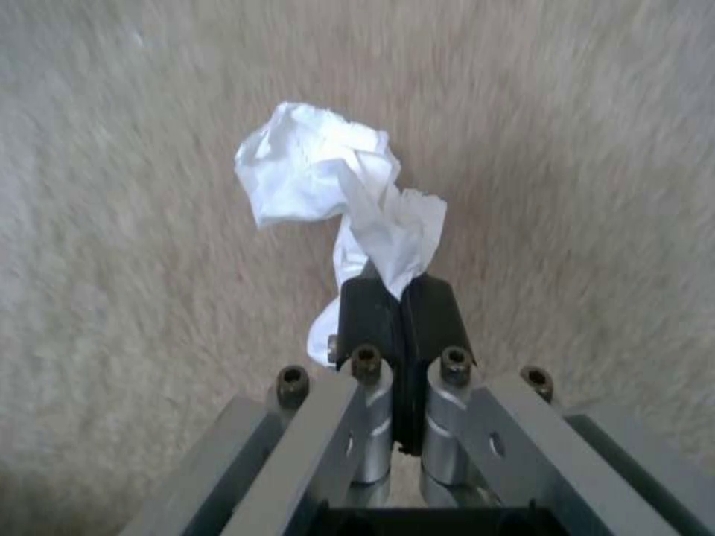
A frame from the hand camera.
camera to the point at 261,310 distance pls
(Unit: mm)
Looks like 150 mm.
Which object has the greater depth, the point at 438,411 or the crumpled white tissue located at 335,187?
The crumpled white tissue located at 335,187 is more distant.
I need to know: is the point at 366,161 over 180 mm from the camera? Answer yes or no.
No.
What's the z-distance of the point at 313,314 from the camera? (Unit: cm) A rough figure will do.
Its depth is about 15 cm.
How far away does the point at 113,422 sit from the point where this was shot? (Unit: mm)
About 151 mm from the camera.
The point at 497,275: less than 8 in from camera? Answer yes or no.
Yes.
